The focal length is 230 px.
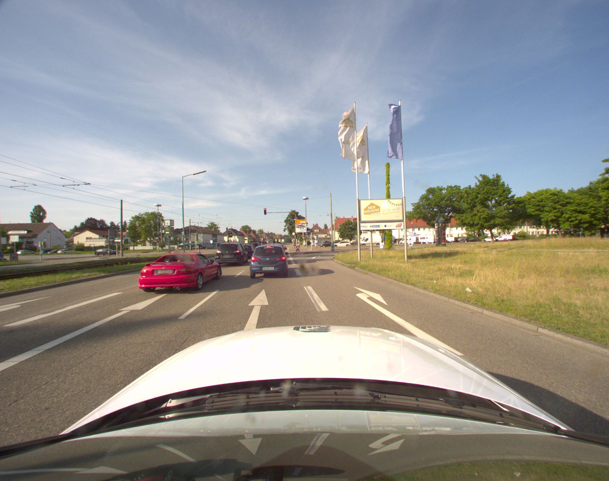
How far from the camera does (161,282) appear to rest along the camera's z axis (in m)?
6.84

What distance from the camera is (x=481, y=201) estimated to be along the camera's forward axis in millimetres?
36087

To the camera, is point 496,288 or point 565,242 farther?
point 565,242

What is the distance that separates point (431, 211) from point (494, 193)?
18.4m

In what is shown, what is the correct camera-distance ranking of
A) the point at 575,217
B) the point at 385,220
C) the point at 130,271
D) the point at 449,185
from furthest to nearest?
the point at 449,185, the point at 575,217, the point at 385,220, the point at 130,271

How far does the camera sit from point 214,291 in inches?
287

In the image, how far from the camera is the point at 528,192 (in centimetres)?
4043

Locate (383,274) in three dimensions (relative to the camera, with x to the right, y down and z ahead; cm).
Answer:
(334, 155, 1015)

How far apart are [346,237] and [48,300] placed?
76.3 metres

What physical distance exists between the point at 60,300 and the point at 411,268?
13600 mm

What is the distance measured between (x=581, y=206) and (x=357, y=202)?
4382 cm

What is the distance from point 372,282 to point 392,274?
58.7 inches

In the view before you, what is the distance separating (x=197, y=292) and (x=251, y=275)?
156 inches

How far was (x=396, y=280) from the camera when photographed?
8.66m

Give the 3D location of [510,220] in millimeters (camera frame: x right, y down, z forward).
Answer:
(37909, -3446, 42717)

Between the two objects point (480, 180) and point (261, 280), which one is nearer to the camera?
point (261, 280)

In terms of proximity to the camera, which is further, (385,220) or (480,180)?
(480,180)

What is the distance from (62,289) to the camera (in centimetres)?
787

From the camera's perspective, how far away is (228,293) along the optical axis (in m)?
7.11

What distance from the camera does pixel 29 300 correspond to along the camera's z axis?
633cm

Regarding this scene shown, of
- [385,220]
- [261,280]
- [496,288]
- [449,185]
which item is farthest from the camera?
[449,185]

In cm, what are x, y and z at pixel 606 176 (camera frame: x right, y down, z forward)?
(3268, -673, 2500)

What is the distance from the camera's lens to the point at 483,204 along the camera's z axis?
36.1 meters
